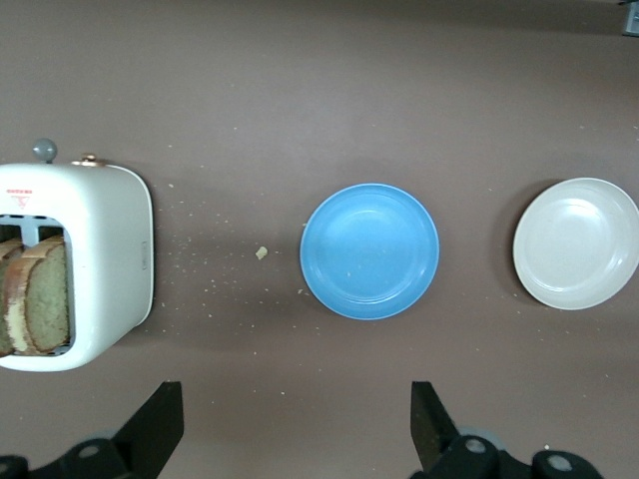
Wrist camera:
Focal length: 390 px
What is the distance between the camera and the spot at pixel (46, 386) in cm? Leave out the unit.

58.2

What's the z-distance of the spot at pixel (467, 16) from the camera in cm? Leave out the unit.

53.0

Which is closer to the camera if you compare the spot at pixel (79, 311) and the spot at pixel (534, 112)?

spot at pixel (79, 311)

